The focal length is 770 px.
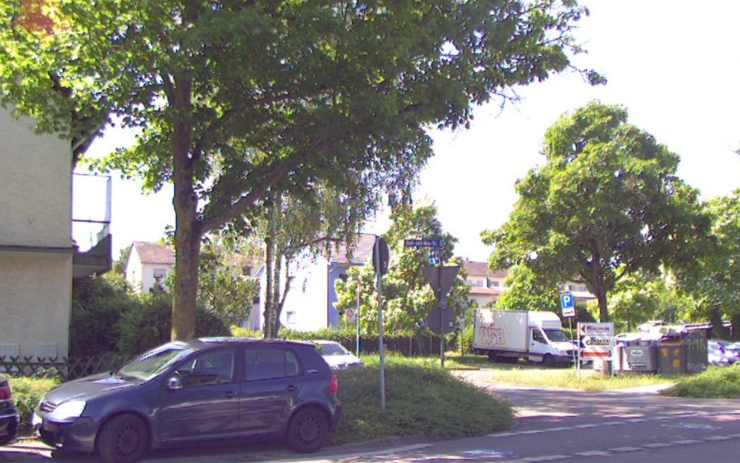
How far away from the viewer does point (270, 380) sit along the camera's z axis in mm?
10078

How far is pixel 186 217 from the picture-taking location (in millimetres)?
12941

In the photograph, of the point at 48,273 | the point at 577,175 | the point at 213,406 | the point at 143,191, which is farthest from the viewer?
the point at 577,175

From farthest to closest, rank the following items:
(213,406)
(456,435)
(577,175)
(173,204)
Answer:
(577,175) → (173,204) → (456,435) → (213,406)

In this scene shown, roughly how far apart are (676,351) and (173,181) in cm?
2521

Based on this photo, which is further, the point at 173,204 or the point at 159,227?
the point at 159,227

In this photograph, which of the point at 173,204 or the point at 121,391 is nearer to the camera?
the point at 121,391

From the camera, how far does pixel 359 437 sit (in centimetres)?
1104

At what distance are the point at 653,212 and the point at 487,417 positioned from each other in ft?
59.3

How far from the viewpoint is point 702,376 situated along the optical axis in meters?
22.2

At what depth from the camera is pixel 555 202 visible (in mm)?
29870

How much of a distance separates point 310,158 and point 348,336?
38.8 m

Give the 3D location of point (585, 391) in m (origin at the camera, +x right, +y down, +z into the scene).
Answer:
(5.40, 3.94, 19.96)

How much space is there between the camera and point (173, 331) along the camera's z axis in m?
12.6

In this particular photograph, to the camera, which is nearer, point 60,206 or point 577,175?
point 60,206

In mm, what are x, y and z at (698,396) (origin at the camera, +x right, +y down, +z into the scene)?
(7652, 3759, 18726)

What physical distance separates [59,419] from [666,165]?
23.8 meters

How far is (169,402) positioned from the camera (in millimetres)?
9192

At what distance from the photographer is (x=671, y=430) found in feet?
39.3

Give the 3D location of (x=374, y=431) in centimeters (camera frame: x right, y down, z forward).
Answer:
(6, 284, 1131)

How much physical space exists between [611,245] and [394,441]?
2478cm

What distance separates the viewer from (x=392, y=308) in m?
42.5

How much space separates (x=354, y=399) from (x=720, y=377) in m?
14.0
